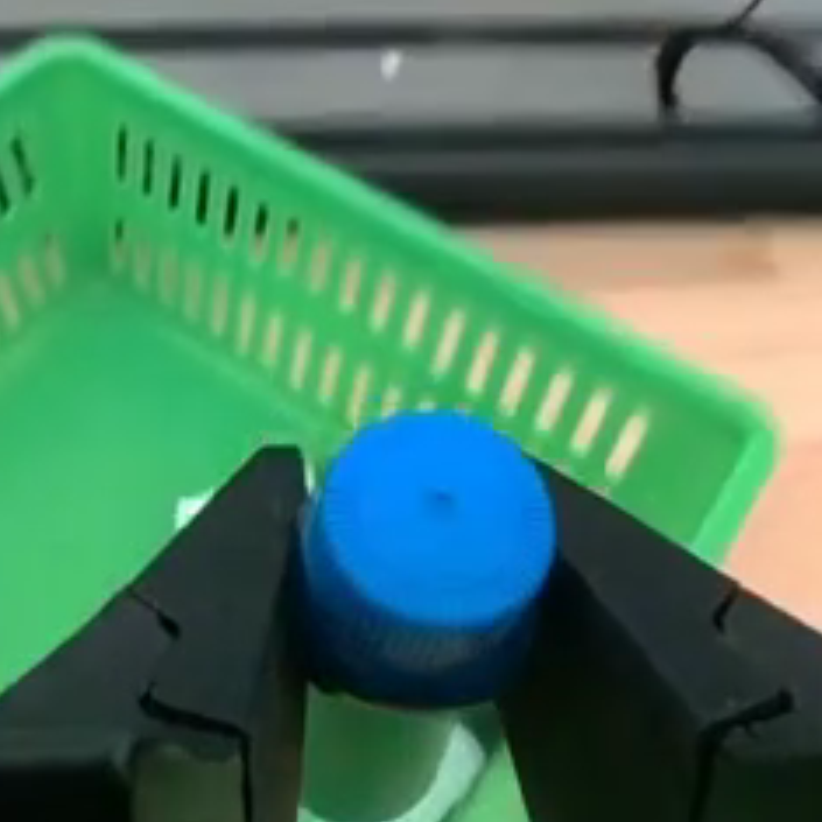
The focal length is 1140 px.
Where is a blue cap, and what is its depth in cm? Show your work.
Position in the image: (428, 540)
Edge pixels: (428, 414), (428, 704)
Apparent size = 704 - 414 = 290 px
Actual size ~ 2.1 cm
Distance from the camera = focal length * actual size / apparent size = 1140 * 2.1 / 290 = 8.3 cm
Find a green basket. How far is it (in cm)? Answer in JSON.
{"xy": [96, 295], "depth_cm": 24.9}
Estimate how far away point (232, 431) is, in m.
0.233
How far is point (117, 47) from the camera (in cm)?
158.7
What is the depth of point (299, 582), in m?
0.082
